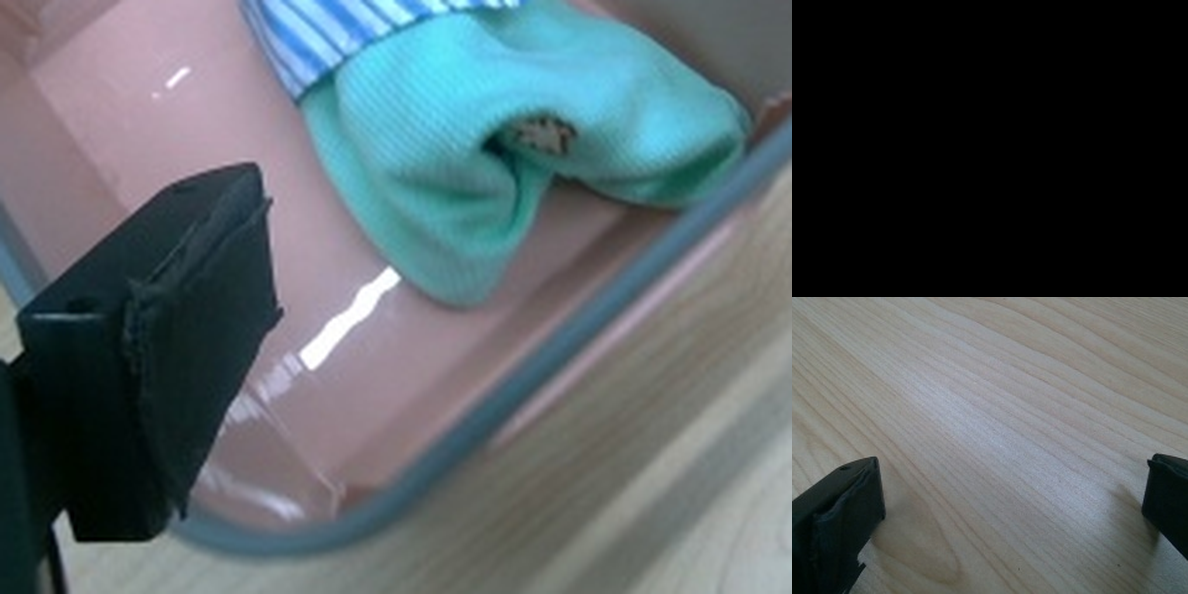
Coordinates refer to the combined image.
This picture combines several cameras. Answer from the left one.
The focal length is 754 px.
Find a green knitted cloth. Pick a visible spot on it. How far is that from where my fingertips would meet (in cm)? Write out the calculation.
Where the fingertips would meet: at (565, 231), depth: about 11.2 cm
Green knitted cloth: at (527, 160), depth: about 21.2 cm
Forward = object depth - fingertip depth = 21.2 - 11.2 = 10.0 cm
Right of the fingertips: about -0.2 cm
Down from the fingertips: about -1.8 cm
Straight-line distance = sqrt(forward^2 + right^2 + down^2) = sqrt(10.0^2 + (-0.2)^2 + (-1.8)^2) = 10.2 cm
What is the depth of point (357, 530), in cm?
12.9
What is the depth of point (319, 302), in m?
0.240
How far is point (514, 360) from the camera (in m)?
0.226
